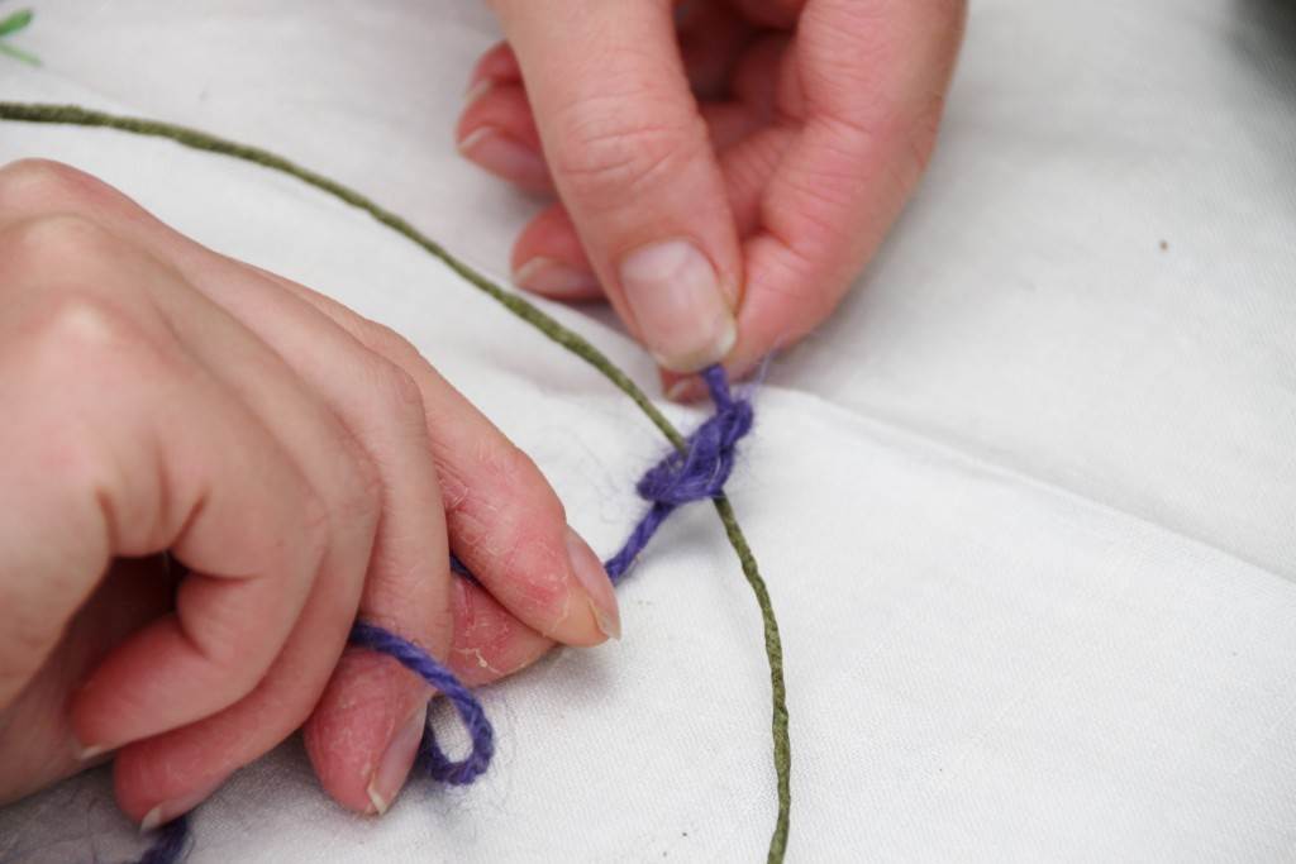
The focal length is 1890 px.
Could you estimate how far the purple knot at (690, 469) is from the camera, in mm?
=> About 241 millimeters from the camera.
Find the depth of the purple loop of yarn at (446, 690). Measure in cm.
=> Depth: 20.4 centimeters.
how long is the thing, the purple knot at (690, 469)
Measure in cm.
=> Best guess, 2.8 centimeters.
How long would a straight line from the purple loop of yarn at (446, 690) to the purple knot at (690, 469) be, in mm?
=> Somewhere around 51 millimeters.
